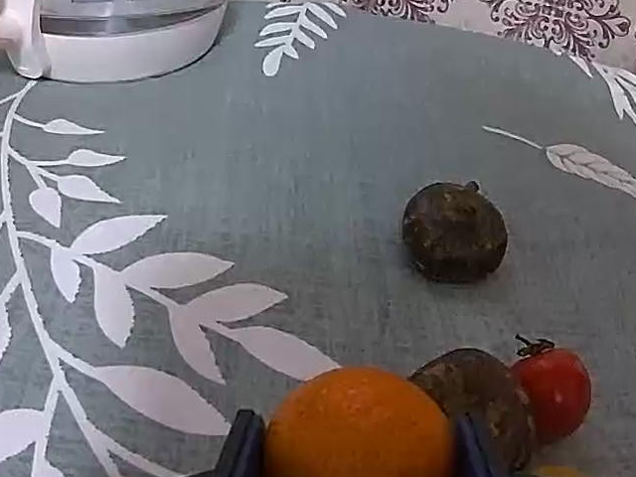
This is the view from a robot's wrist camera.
<question>When painting this scene from back to front, would the orange @ column 359, row 451 be painted before the dark fruit @ column 452, row 232?</question>
<answer>no</answer>
<question>With a dark bar growing down from the image's top, would the dark fruit @ column 452, row 232 stay uncovered longer than the orange @ column 359, row 451?</question>
<answer>no</answer>
<question>Would the dark fruit @ column 452, row 232 need a longer hook than the orange @ column 359, row 451 to pull it in to the camera?</question>
<answer>yes</answer>
<question>With y growing downward, would a filter keeping objects whose y is greater than the y of the dark fruit @ column 452, row 232 keep the orange @ column 359, row 451?</question>
<answer>yes</answer>
